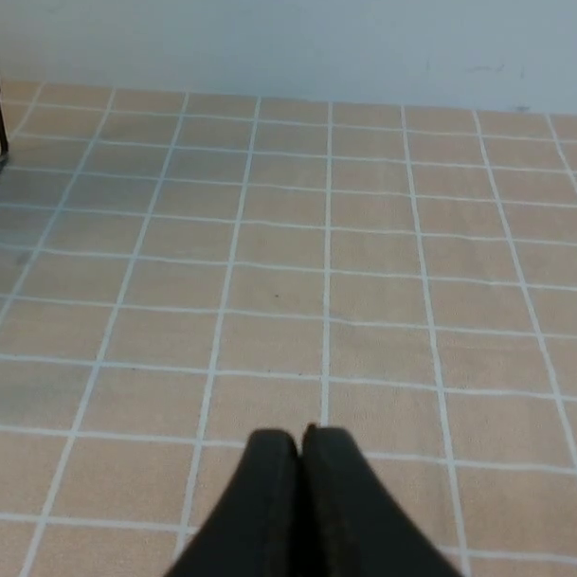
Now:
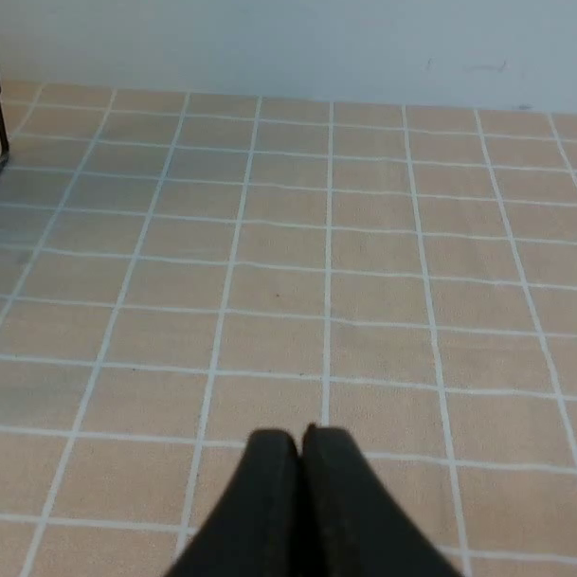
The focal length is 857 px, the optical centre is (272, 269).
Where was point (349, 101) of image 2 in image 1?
[348, 102]
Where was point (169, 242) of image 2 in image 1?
[168, 242]
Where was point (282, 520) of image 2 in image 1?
on the gripper
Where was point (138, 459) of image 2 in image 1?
[138, 458]
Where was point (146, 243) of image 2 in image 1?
[145, 244]
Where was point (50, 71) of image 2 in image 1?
[50, 71]
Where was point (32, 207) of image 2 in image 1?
[32, 206]
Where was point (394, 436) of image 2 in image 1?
[393, 436]
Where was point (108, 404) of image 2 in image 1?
[108, 403]
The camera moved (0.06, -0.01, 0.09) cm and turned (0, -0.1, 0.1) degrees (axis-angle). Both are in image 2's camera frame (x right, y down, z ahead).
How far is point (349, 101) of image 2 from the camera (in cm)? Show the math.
Match in image 1: (348, 102)
Lens distortion: small
With the camera's turn undone = (348, 102) rotated by (0, 0.1, -0.1) degrees = (349, 102)
Parallax in y = 102 - 101 = 1 px, too small to triangulate
Estimated depth ~ 58.6 cm
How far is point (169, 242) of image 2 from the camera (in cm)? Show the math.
Match in image 1: (168, 242)
Lens distortion: small
With the camera's turn undone = (168, 242) rotated by (0, 0.1, -0.1) degrees = (169, 242)
Parallax in x = 169 - 169 = 0 px, too small to triangulate
Estimated depth ~ 44.7 cm
